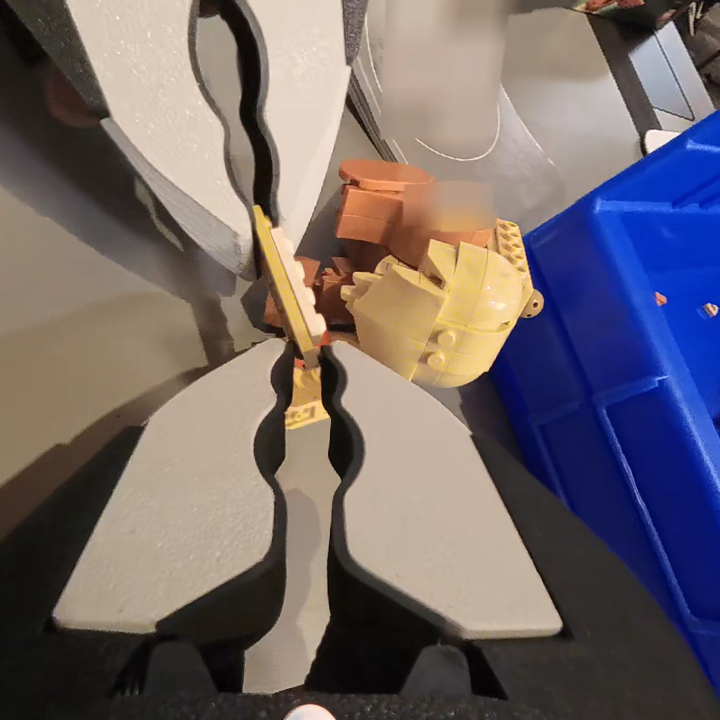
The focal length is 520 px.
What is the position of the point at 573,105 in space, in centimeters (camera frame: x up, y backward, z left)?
(17.9, -39.3, -14.7)

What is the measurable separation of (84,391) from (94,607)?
9.8cm

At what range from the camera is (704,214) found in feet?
0.770

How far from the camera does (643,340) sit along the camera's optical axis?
0.173 meters

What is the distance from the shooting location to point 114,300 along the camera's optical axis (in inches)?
6.19

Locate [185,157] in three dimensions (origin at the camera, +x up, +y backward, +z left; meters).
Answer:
(0.048, -0.122, 0.043)

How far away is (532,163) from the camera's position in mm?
328

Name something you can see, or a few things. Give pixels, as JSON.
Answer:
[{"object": "open booklet", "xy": [461, 112]}, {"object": "white plate", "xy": [301, 282]}]

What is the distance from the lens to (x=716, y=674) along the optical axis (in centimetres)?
16.7

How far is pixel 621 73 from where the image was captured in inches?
18.20

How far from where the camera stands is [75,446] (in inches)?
5.36

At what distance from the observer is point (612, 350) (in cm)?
18.0

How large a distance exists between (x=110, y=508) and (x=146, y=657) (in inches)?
0.96
